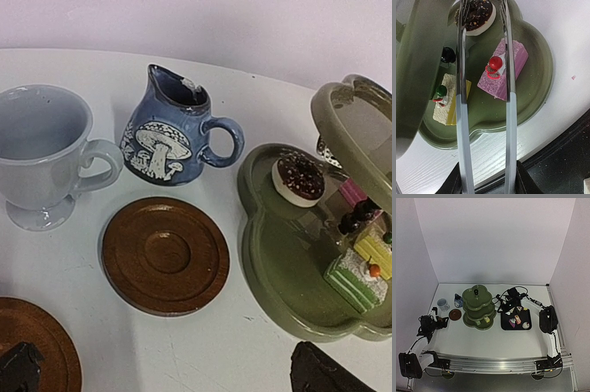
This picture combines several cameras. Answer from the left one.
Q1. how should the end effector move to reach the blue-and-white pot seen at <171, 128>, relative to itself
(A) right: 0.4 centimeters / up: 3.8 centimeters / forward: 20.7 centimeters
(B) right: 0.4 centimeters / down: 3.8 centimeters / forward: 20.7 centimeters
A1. A

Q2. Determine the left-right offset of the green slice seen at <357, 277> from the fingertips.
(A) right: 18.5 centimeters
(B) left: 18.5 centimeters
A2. A

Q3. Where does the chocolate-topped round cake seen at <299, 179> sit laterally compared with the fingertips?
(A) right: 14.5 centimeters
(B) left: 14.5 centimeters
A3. A

